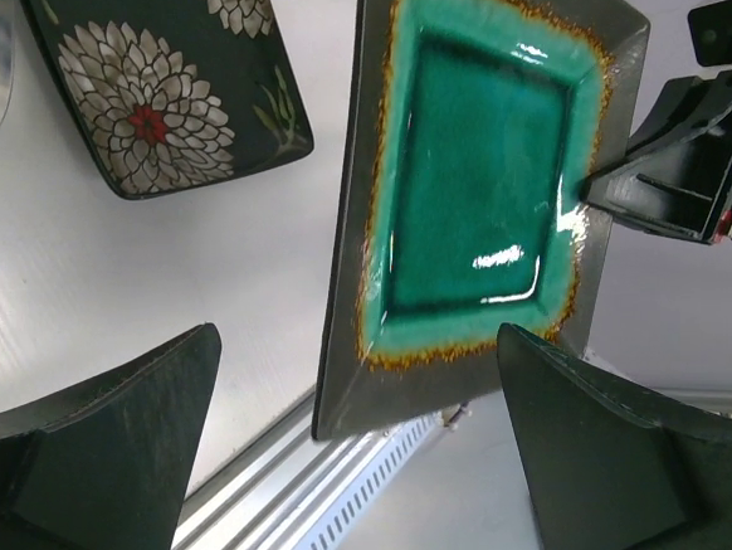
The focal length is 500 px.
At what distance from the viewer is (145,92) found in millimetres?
349

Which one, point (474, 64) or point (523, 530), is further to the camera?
point (523, 530)

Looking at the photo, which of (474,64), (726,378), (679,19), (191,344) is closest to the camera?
(191,344)

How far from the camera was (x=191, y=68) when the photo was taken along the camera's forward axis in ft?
1.248

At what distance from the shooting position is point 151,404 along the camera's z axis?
0.336 ft

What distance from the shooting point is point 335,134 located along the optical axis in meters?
0.523

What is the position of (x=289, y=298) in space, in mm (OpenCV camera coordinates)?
(-70, 22, 456)

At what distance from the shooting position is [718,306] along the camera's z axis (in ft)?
2.285

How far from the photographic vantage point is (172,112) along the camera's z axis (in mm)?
364

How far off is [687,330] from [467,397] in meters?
0.651

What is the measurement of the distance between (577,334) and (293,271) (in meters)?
0.257

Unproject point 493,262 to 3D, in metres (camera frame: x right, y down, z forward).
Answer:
(0.064, -0.006, 0.248)

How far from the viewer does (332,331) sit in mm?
184

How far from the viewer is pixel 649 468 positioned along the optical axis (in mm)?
71

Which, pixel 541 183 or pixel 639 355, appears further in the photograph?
pixel 639 355

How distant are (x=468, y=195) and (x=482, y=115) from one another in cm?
3.6

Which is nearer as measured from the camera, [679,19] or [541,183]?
[541,183]

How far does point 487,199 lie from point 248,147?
242mm

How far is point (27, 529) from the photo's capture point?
2.58 inches

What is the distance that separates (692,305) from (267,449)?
64.2cm

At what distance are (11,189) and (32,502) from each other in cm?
30.0

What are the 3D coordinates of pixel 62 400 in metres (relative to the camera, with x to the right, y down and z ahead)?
(-0.055, 0.023, 0.088)

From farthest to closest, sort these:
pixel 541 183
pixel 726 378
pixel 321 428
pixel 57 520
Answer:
pixel 726 378, pixel 541 183, pixel 321 428, pixel 57 520
